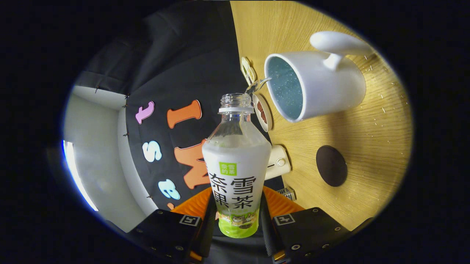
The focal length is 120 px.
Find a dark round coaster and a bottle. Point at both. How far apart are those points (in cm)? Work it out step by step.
Dark round coaster: pixel (325, 152), depth ≈ 18.5 cm
Bottle: pixel (235, 147), depth ≈ 8.2 cm
Gap in the image plane ≈ 17.2 cm
Depth gap = 18.5 - 8.2 = 10.3 cm
Distance = √(gap in the image plane² + depth gap²) = √(17.2² + 10.3²) = 20.0 cm
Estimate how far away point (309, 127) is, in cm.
23.0
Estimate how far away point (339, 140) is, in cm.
14.1
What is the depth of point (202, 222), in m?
0.07
